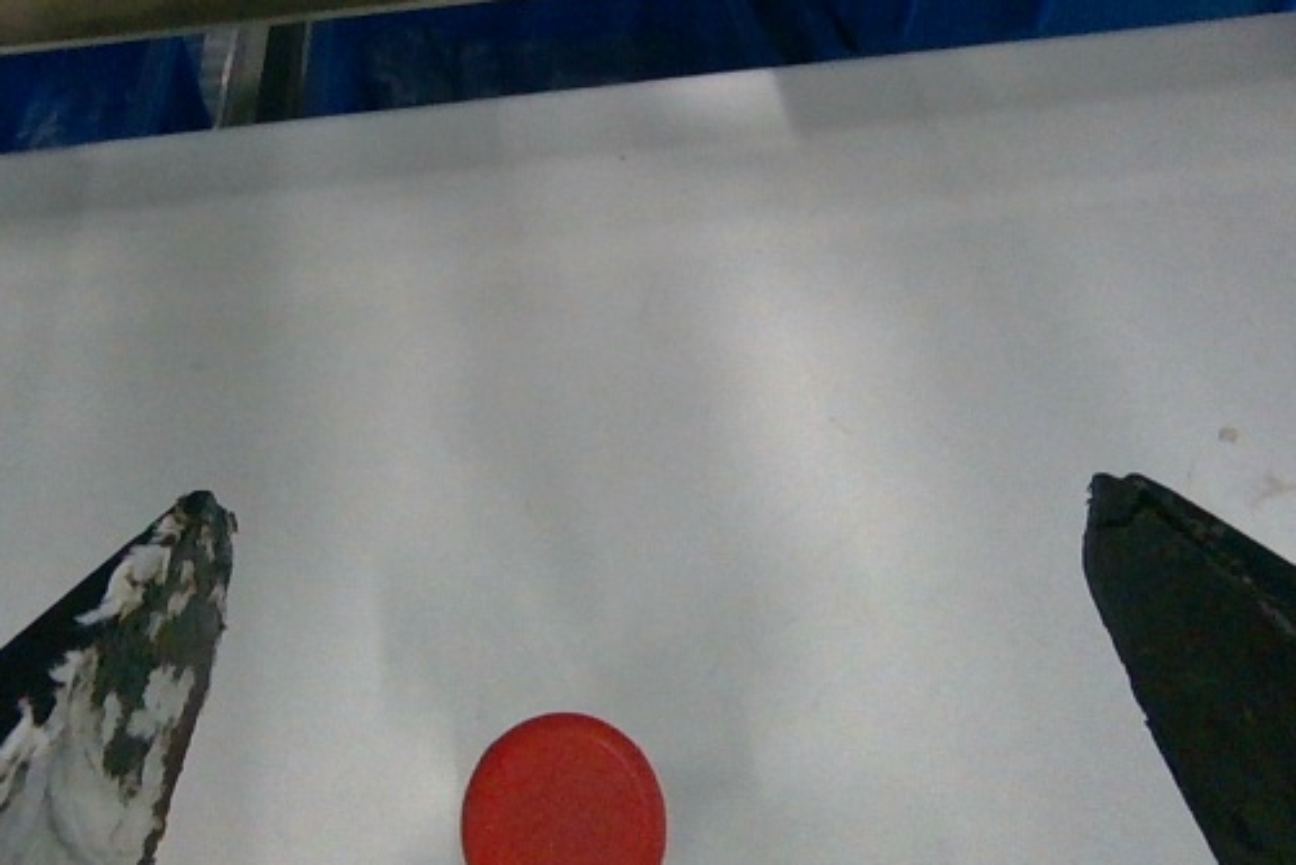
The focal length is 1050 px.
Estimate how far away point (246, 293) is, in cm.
34.8
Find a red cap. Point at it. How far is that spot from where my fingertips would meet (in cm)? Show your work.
Where the fingertips would meet: pixel (663, 524), depth ≈ 10.0 cm
Red cap: pixel (566, 804), depth ≈ 19.0 cm
Ahead = object depth − fingertip depth = 19.0 − 10.0 = 9.0 cm
Right of the fingertips ≈ -1.0 cm
Down from the fingertips ≈ 7.2 cm
Total distance = √(ahead² + right² + down²) = √(9.0² + (-1.0)² + 7.2²) = 11.6 cm
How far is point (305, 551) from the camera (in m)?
0.298
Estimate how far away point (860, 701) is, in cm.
27.2
